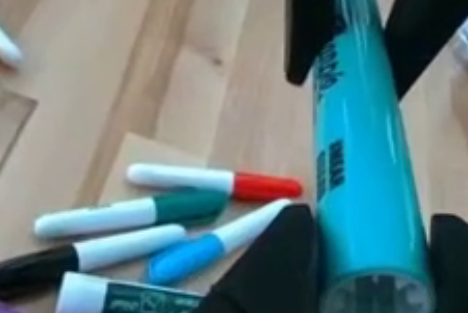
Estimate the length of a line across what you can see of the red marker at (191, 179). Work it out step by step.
Physical size ≈ 8.9 cm
Edges: (127, 172), (302, 193)
Size in pixels = sqrt((302 - 127)^2 + (193 - 172)^2) = 176 px
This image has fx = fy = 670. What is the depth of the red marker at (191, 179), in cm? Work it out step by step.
Distance from the camera = focal length * physical size / size in pixels = 670 * 8.9 / 176 = 33.9 cm
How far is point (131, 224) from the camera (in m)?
0.298
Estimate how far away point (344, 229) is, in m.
0.099
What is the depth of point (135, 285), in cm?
27.1
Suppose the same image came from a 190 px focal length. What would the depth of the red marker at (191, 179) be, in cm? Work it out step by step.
Distance from the camera = focal length * physical size / size in pixels = 190 * 8.9 / 176 = 9.6 cm
